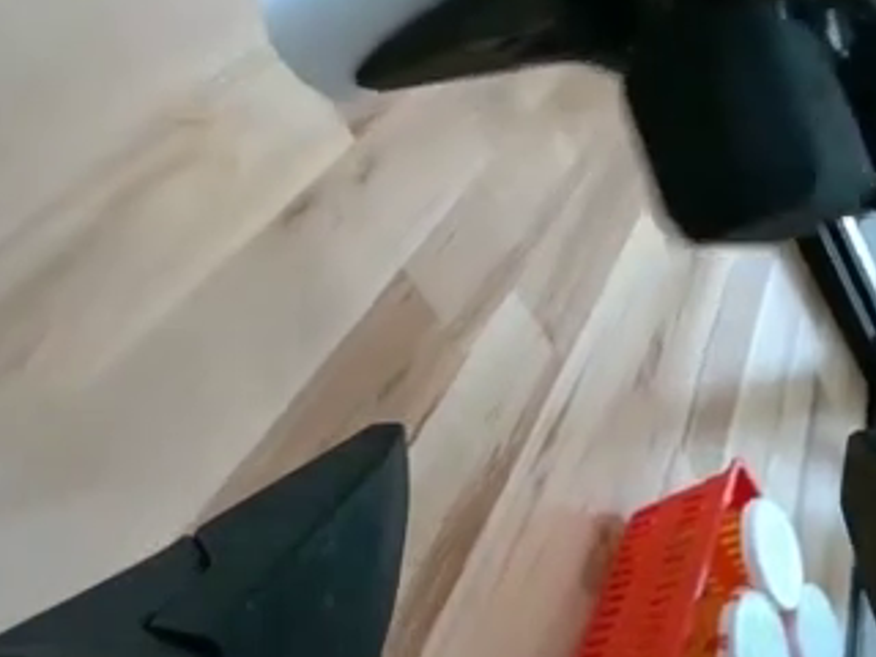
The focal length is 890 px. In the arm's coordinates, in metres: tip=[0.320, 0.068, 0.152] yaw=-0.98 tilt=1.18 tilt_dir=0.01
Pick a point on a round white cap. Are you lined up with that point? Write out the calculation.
Round white cap: pixel (767, 532)
Where the gripper would land if it went straight down: (24, 634)
Error right in the picture ≈ 0.237 m
Error up in the picture ≈ 0.068 m
Picture right, in the arm's axes = (cos(yaw), sin(yaw)) = (cos(-0.98), sin(-0.98)) = (0.557, -0.830)
Picture up, in the arm's axes = (-sin(yaw), cos(yaw)) = (0.830, 0.557)
Move = error right * picture right + error up * picture up = 0.237 * (0.557, -0.830) + 0.068 * (0.830, 0.557) = (0.188, -0.159) m
Goal = tip + move = (0.320, 0.068) + (0.188, -0.159) = (0.508, -0.091) m
Distance to move = sqrt(0.188^2 + (-0.159)^2) = 0.246 m
Lined up (within 0.02 m)? 0.246 >= 0.02, so no
